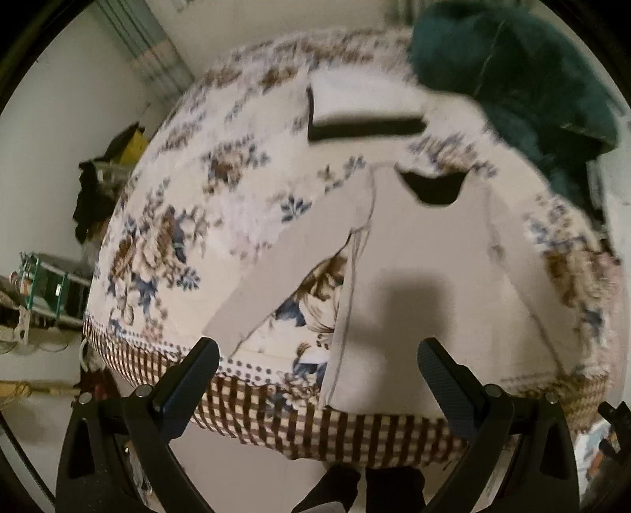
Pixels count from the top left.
Q1. From this vantage point, how far off is the spot at <370, 143>? A rough figure will do. Spell it out.
A1. Five hundred thirty-two millimetres.

Q2. From the camera, how far is the spot at <437, 440>? A rough figure will do. Spell it out.
A2. Three hundred one millimetres.

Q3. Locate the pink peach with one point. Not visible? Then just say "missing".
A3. missing

Q4. Distance between the spot at <271, 345> and the grey long-sleeved shirt @ <426, 253> please
A rough figure will do. Spell it out. Not visible? Then just say "missing".
A4. Three hundred thirty-four millimetres.

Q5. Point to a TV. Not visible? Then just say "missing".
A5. missing

